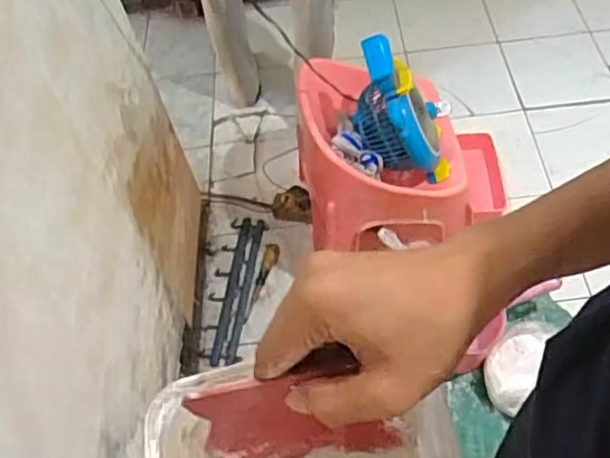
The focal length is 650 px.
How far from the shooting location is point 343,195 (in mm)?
1343

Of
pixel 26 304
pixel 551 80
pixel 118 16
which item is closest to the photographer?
pixel 26 304

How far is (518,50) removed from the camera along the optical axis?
1.973 meters

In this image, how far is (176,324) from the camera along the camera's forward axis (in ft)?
4.551

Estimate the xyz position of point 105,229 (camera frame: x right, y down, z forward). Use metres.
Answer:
(-0.297, -0.004, 1.031)

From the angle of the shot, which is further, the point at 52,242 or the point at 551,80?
the point at 551,80

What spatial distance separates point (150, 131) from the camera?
1322mm

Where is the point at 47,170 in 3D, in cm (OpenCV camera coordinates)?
(-31.7, -7.6, 84.8)

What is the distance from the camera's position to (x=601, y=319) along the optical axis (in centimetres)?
43.8

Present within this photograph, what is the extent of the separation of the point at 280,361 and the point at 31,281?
0.552 metres

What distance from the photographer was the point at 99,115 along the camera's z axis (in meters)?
1.044

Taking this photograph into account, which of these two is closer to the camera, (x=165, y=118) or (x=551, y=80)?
(x=165, y=118)

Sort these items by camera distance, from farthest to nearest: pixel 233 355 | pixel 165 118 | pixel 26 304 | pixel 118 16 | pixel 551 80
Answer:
pixel 551 80
pixel 233 355
pixel 165 118
pixel 118 16
pixel 26 304

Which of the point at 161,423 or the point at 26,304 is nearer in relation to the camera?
the point at 161,423

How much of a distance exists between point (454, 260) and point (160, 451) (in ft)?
0.672

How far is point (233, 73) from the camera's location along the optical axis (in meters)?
1.915

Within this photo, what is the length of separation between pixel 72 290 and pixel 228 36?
116.0cm

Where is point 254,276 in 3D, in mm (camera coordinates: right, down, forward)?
(-120, 112, 1670)

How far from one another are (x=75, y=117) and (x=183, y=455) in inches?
25.24

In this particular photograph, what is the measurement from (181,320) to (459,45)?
1.254 metres

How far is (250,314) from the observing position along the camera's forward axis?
64.02 inches

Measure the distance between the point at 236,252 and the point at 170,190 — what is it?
325 millimetres

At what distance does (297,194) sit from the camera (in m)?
1.781
